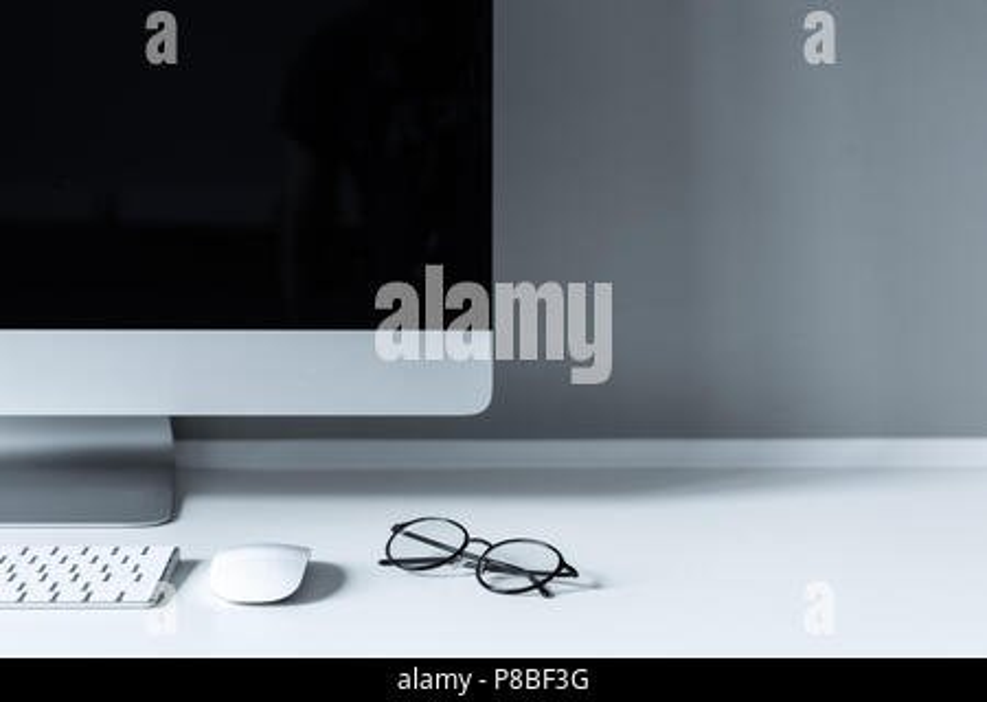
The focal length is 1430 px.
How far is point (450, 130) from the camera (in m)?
1.115
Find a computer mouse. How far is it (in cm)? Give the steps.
Position in the image: (257, 573)
Endpoints: (209, 580), (308, 564)
Size in the image = √((308 - 209)² + (580 - 564)²) = 100 px
Physical size ≈ 6.6 cm
Distance = focal length · physical size / size in the image = 1430 · 6.6 / 100 = 94.4 cm
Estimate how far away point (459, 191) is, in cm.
111.6
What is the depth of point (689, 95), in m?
1.306
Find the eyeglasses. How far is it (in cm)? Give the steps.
Position in the image: (485, 564)
Endpoints: (389, 540), (577, 575)
Size in the image = √((577 - 389)² + (575 - 540)²) = 191 px
Physical size ≈ 13.9 cm
Distance = focal length · physical size / size in the image = 1430 · 13.9 / 191 = 104.1 cm
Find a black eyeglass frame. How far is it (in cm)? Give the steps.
Position in the image: (477, 560)
Endpoints: (389, 540), (577, 575)
Size in the image = √((577 - 389)² + (575 - 540)²) = 191 px
Physical size ≈ 13.4 cm
Distance = focal length · physical size / size in the image = 1430 · 13.4 / 191 = 100.3 cm
